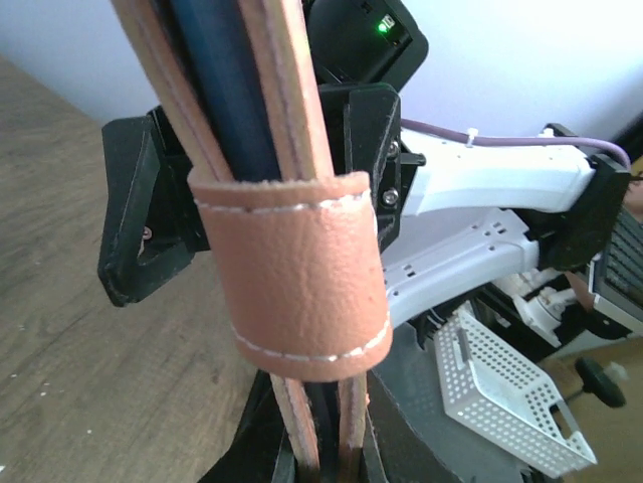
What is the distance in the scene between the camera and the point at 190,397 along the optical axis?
0.41m

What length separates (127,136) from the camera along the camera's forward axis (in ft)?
0.49

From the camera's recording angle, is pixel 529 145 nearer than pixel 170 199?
No

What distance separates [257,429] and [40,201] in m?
0.52

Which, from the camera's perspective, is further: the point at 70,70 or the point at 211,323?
the point at 70,70

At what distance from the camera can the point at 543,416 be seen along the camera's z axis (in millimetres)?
771

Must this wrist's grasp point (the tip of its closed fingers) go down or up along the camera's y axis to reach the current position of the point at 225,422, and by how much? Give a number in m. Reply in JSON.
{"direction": "down", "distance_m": 0.151}

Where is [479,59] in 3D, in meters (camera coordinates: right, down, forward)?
(0.234, -0.280, 0.592)

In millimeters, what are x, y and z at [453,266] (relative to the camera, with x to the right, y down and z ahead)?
(131, 22, 402)

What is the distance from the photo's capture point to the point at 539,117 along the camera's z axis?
62.1 centimetres

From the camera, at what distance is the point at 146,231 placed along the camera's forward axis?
174 millimetres

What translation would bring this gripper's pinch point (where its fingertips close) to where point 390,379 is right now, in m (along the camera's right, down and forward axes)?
(0.105, 0.184, 0.543)

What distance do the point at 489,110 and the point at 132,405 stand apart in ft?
2.06

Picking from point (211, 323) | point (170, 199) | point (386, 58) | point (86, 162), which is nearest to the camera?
point (170, 199)

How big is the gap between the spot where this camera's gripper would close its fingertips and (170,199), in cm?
11.4

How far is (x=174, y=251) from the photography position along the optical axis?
16.6cm

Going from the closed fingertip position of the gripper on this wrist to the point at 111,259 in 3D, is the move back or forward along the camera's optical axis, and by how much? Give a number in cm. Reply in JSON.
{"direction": "forward", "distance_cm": 2.2}

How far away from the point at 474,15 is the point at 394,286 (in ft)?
1.42

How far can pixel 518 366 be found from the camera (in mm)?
819

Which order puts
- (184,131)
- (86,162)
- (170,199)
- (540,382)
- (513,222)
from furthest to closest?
1. (540,382)
2. (86,162)
3. (513,222)
4. (170,199)
5. (184,131)

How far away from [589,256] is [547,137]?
0.14 metres

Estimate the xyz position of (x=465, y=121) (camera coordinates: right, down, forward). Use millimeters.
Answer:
(227, -200, 636)

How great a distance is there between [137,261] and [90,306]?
0.34m

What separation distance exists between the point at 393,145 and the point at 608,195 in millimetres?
289

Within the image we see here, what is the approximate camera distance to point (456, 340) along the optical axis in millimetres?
722

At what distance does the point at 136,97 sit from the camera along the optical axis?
673 mm

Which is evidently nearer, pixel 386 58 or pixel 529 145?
pixel 386 58
